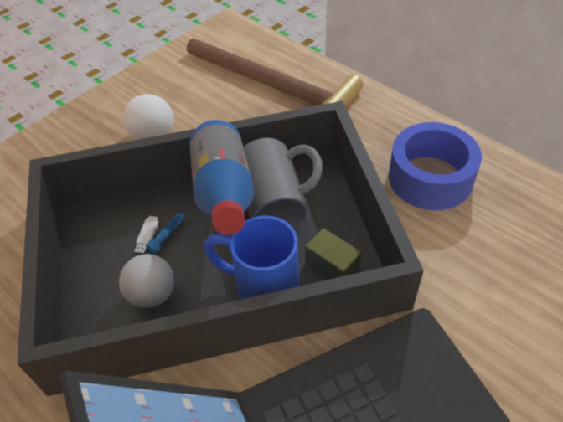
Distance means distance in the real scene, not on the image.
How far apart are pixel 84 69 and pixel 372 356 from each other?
1.987 meters

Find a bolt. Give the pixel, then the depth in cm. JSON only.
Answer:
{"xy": [163, 234], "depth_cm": 66.0}

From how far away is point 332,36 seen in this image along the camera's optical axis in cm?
127.1

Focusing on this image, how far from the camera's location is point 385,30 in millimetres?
1153

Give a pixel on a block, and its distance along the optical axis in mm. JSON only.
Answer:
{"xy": [332, 255], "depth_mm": 607}

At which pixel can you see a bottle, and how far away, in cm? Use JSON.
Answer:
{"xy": [220, 175], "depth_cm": 54.9}

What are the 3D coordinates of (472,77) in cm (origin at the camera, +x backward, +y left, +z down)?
(-107.6, -36.1, -25.3)

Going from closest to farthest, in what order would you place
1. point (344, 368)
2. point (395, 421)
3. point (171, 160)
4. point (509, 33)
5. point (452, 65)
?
point (395, 421) → point (344, 368) → point (171, 160) → point (509, 33) → point (452, 65)

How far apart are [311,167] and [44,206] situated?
32.4 centimetres

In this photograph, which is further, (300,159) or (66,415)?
(300,159)

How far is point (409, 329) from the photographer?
575 mm

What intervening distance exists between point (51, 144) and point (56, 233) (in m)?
0.182

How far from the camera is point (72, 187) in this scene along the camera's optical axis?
0.691 meters

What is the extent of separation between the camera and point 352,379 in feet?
1.781

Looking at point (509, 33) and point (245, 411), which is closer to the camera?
point (245, 411)

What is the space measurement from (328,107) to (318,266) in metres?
0.203

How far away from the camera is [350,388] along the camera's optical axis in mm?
538

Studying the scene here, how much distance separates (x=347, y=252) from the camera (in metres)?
0.609

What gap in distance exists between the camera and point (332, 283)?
53.9cm

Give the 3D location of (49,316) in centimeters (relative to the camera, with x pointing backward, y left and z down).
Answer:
(-57.3, 23.4, 10.6)
